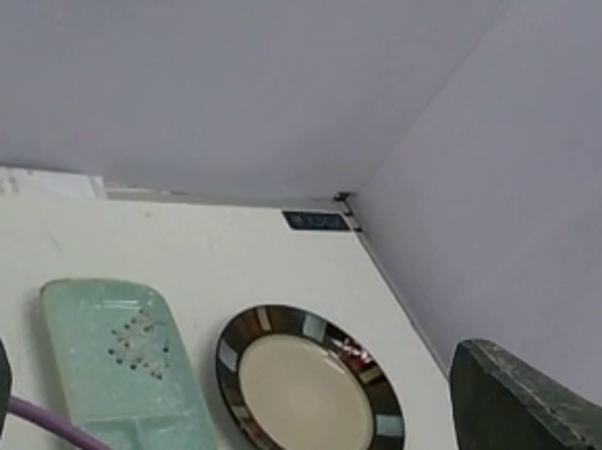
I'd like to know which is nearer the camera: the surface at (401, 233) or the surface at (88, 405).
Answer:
The surface at (88, 405)
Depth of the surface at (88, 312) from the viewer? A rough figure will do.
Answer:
0.76 metres
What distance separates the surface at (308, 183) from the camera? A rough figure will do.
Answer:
1.14 metres
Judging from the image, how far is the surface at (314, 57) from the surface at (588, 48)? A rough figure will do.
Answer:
0.31 metres
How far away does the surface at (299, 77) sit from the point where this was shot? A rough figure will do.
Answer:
0.96 metres
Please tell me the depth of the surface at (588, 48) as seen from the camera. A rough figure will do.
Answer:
0.95 metres
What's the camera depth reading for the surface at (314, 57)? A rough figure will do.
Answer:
0.95 metres
